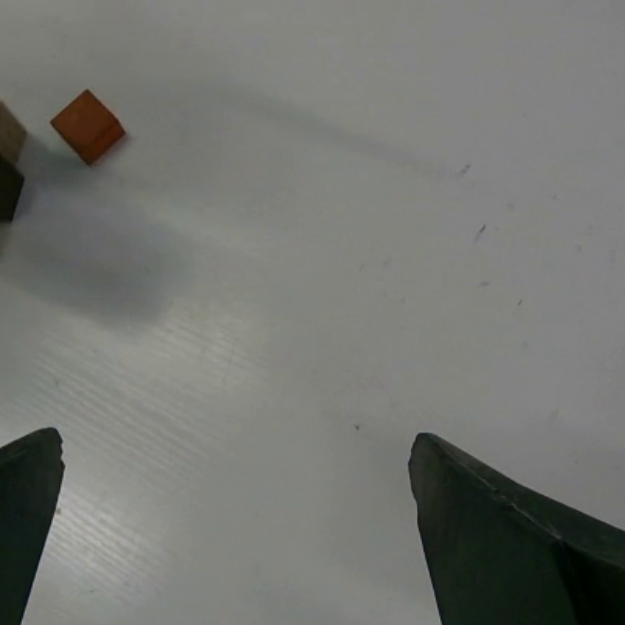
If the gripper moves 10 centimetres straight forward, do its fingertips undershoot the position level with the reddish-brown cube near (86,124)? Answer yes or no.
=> Yes
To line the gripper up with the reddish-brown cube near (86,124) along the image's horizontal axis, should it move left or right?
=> Left
